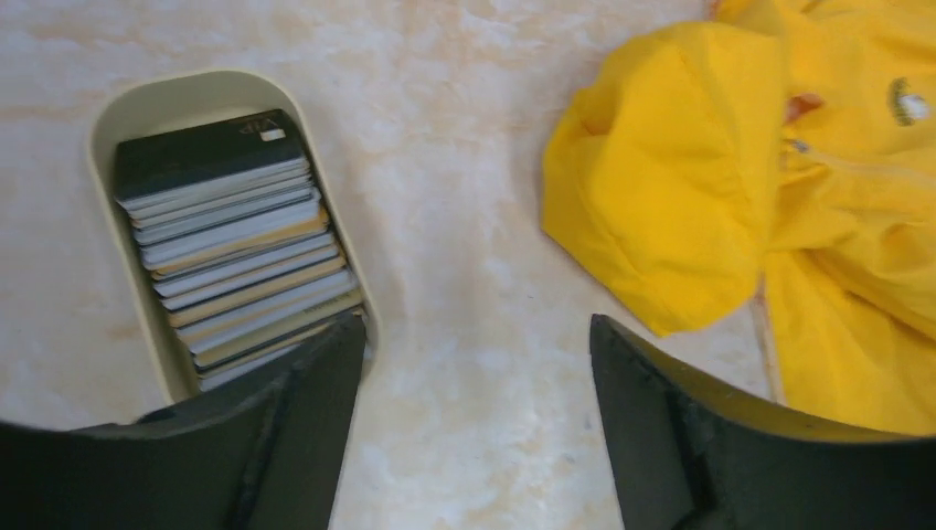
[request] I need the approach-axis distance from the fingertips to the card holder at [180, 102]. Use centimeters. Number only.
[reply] 16
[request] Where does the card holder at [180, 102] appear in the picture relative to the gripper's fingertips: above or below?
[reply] above
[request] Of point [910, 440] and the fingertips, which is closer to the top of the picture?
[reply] the fingertips
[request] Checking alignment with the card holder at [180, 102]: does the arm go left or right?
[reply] left
